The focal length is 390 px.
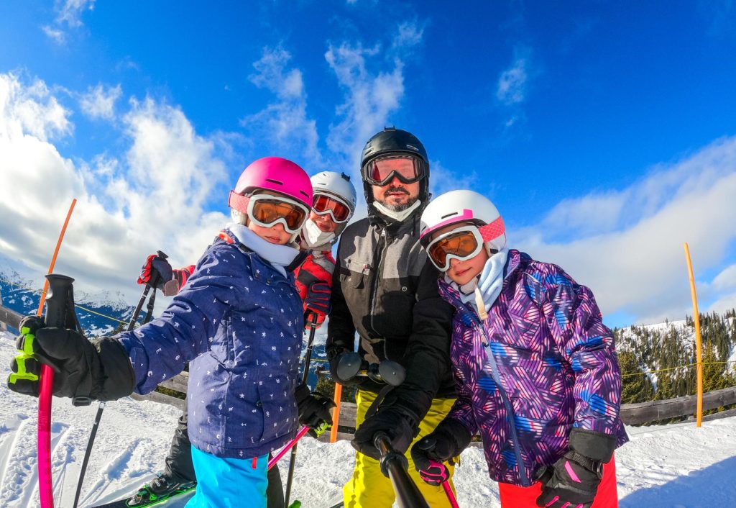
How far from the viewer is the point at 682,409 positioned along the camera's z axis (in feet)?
24.1

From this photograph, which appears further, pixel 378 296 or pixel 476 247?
pixel 378 296

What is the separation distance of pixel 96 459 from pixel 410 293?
3884 mm

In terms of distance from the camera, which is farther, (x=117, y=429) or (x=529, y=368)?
(x=117, y=429)

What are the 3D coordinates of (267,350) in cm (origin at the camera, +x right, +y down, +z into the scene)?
(-53, 50, 204)

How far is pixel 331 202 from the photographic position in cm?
418

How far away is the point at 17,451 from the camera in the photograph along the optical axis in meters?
3.82

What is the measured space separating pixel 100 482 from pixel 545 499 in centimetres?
404

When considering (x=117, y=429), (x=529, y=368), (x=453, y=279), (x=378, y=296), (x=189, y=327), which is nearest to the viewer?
(x=189, y=327)

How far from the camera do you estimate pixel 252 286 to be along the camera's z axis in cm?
206

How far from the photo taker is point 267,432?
78.6 inches

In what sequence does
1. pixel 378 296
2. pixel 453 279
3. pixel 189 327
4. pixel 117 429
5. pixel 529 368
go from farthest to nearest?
pixel 117 429 → pixel 378 296 → pixel 453 279 → pixel 529 368 → pixel 189 327

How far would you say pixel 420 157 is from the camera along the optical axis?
3.53m

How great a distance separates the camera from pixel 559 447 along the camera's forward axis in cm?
212

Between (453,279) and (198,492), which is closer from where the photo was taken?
(198,492)

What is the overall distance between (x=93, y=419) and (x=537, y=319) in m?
5.63

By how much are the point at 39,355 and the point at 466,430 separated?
2286mm

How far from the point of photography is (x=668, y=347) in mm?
78312

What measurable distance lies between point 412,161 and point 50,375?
2.94 meters

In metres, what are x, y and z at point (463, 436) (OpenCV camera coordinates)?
(0.62, 1.18, 2.51)

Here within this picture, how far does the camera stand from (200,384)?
197 cm

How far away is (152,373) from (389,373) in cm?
129

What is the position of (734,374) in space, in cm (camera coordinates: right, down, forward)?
(1889, 620, 2003)
